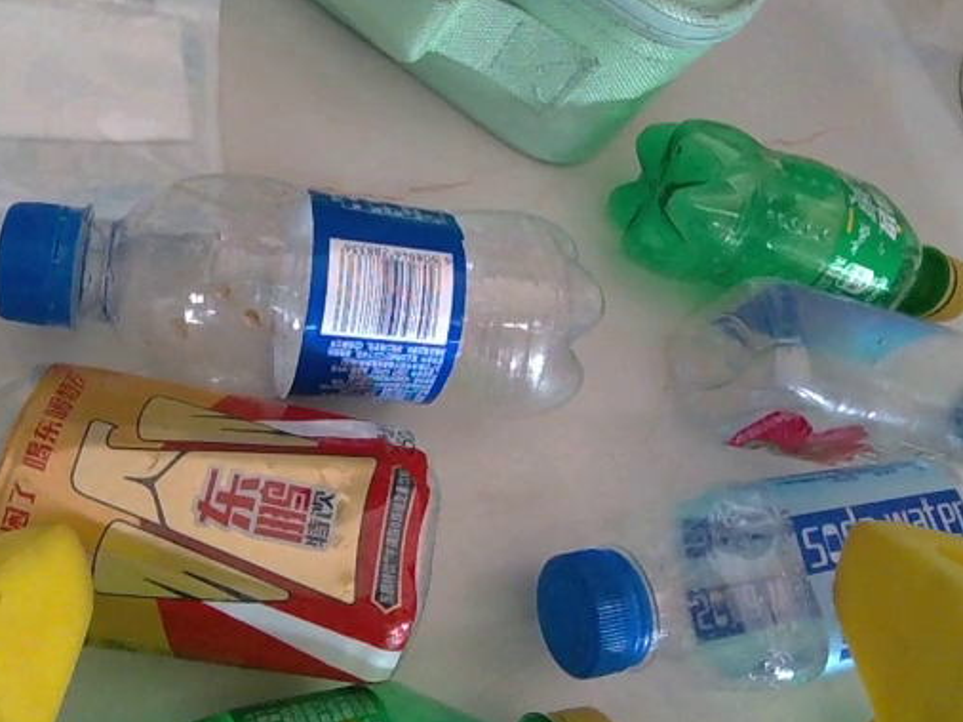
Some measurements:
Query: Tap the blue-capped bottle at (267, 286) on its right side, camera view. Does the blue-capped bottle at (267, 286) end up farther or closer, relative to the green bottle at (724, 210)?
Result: farther
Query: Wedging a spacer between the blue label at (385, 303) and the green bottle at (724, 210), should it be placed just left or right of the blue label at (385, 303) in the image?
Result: right
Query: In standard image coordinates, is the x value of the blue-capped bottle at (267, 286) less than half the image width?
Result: yes
